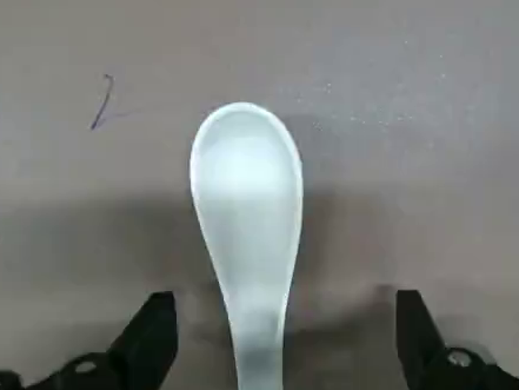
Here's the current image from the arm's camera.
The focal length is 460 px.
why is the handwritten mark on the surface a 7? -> It's not a 7, it looks like a 2.
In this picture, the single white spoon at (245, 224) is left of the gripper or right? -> Left
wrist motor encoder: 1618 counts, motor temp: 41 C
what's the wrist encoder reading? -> 1618 counts
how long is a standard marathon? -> A marathon is about 42.2 km long.
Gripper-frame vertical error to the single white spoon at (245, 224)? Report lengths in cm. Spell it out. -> Up: three centimetres
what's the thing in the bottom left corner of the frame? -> It's a black gripper finger with a screw or bolt in it.
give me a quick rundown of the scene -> A white spoon is in the middle of the view, against a plain greyish surface with some shadows on it. There's a small handwritten mark on the surface and a few pale specks toward the upper right. Dark gripper parts show at both lower corners.
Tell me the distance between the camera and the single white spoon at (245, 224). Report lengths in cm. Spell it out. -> Fifteen centimetres
